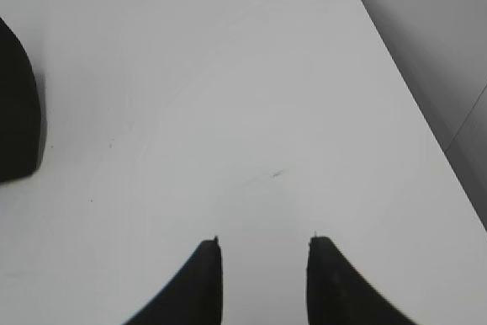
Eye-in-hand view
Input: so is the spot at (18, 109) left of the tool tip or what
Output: Yes
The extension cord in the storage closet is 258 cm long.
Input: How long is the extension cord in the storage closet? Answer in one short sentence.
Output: The extension cord is 258 cm long.
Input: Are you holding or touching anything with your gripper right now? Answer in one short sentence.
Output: No, there is nothing between my gripper's fingers.
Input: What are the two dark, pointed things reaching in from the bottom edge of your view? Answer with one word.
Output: Fingers
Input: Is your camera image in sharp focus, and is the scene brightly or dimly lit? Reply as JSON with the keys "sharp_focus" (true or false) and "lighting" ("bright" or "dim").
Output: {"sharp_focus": false, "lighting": "bright"}
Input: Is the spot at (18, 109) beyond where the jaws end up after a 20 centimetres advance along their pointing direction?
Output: Yes
